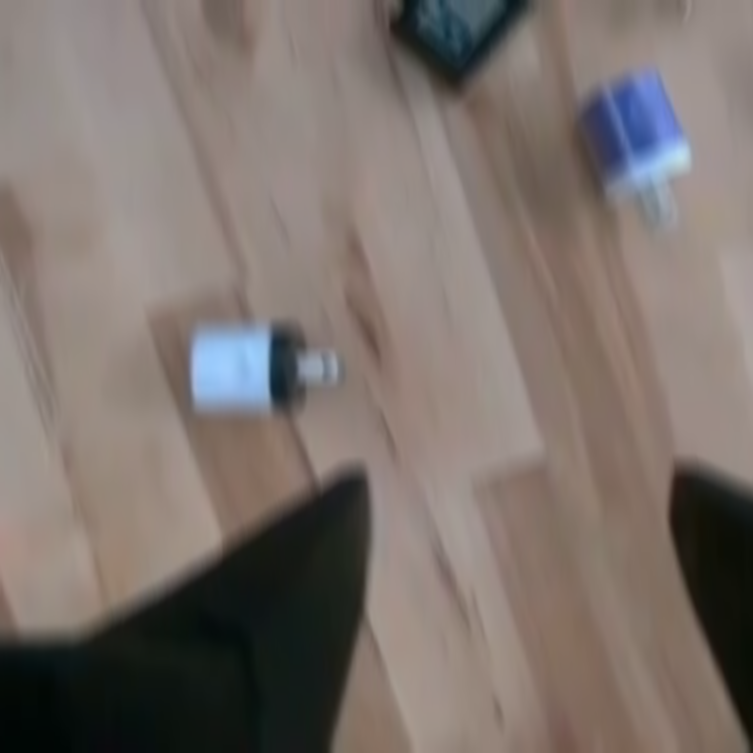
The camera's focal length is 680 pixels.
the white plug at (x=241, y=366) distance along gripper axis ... 124 mm
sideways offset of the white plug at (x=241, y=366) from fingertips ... left: 90 mm
